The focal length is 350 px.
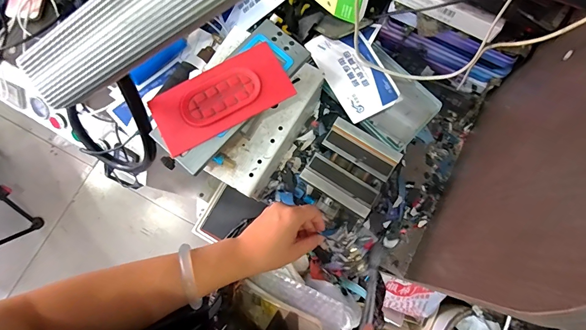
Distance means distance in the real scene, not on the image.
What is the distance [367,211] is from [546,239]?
0.211 meters

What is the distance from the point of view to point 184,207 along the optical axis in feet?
4.385

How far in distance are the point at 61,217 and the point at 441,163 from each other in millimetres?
1324

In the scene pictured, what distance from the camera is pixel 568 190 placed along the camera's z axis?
249 millimetres

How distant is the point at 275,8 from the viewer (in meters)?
0.528

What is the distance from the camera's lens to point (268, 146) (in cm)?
44.7

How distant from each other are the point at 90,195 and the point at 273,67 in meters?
1.196

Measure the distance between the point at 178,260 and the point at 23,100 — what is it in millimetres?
539

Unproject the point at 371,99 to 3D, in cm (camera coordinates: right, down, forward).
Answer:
(10.7, -8.9, 47.1)

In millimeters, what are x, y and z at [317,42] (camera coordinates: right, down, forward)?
(35, -173, 490)

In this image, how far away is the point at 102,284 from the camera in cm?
31.6

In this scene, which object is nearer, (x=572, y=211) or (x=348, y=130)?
(x=572, y=211)

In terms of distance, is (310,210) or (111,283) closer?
(111,283)

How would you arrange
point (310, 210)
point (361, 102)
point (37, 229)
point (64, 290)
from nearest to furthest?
point (64, 290)
point (310, 210)
point (361, 102)
point (37, 229)

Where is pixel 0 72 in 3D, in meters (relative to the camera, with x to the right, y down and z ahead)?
(-0.513, -0.161, 0.606)

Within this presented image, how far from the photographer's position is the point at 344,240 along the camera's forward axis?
1.614ft

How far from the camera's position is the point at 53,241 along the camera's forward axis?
4.094 feet

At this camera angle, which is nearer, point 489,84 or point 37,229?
point 489,84

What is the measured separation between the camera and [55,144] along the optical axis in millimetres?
1340

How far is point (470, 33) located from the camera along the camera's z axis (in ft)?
1.471

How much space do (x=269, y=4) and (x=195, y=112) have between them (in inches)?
9.24

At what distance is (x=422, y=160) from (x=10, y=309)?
0.507 meters

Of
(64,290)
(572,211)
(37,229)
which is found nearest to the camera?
(572,211)
